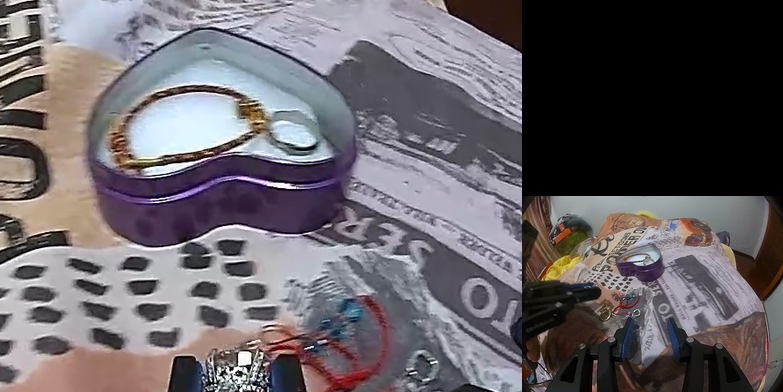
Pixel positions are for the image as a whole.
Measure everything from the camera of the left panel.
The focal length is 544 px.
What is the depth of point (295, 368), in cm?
11.6
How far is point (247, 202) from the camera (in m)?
0.193
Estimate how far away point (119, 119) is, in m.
0.205
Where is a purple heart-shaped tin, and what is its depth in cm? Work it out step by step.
Location: (239, 189)
Edge pixels: (85, 144), (354, 122)
Apparent size = sqrt((354 - 85)**2 + (144 - 122)**2) = 270 px
Physical size ~ 9.9 cm
Distance = focal length * physical size / apparent size = 544 * 9.9 / 270 = 19.9 cm
